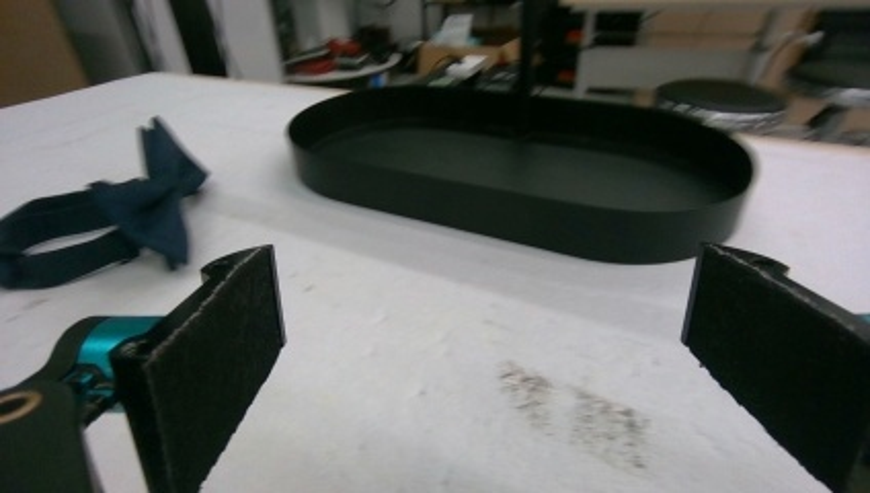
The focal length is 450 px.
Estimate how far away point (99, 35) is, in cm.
182.7
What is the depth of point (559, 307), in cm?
18.9
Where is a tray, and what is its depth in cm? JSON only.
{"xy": [513, 220], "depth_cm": 22.6}
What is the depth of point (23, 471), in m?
0.05
